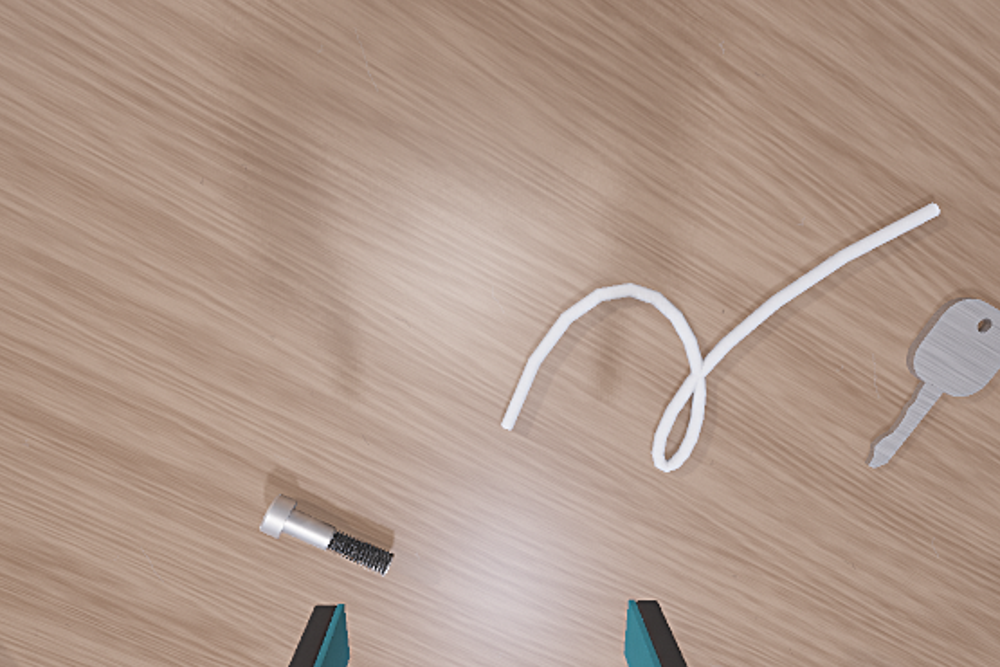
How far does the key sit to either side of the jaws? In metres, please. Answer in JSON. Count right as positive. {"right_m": 0.132}
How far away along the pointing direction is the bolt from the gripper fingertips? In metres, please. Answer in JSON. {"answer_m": 0.046}
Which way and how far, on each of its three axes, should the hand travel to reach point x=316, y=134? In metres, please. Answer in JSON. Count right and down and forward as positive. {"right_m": -0.043, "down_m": -0.107, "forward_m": 0.054}
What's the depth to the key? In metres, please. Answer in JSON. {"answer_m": 0.163}
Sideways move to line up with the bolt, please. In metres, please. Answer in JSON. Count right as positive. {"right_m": -0.049}
